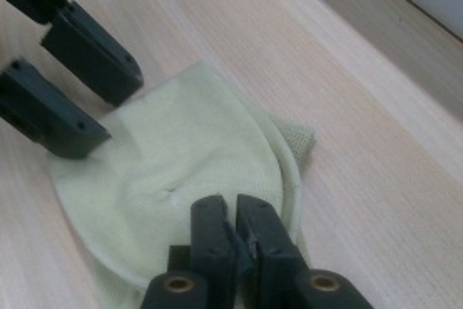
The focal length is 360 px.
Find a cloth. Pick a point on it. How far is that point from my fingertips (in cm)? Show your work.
Where the fingertips would meet: pixel (223, 228), depth ≈ 11.2 cm
Cloth: pixel (199, 146), depth ≈ 13.0 cm
Ahead = object depth - fingertip depth = 13.0 - 11.2 = 1.8 cm
Right of the fingertips ≈ -0.7 cm
Down from the fingertips ≈ -2.8 cm
Total distance = sqrt(ahead^2 + right^2 + down^2) = sqrt(1.8^2 + (-0.7)^2 + (-2.8)^2) = 3.4 cm
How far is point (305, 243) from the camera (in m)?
0.131
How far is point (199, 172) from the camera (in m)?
0.120
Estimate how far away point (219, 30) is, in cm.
18.4
